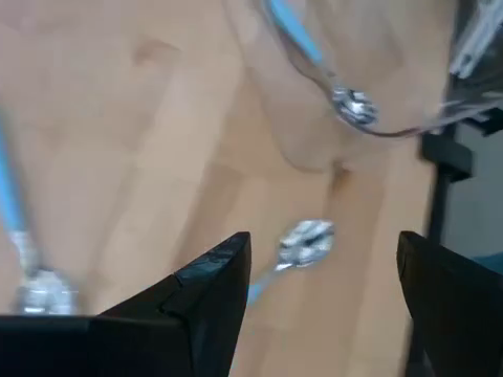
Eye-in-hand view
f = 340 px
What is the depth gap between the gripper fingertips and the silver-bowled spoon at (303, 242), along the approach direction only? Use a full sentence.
Ignoring sideways offset, the silver-bowled spoon at (303, 242) is ahead of the fingertips along the gripper's pointing direction by 119mm.
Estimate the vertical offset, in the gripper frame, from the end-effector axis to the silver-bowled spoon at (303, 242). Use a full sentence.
The TCP, moving up or down in the gripper's frame to center on the silver-bowled spoon at (303, 242), needs to go 62mm down.
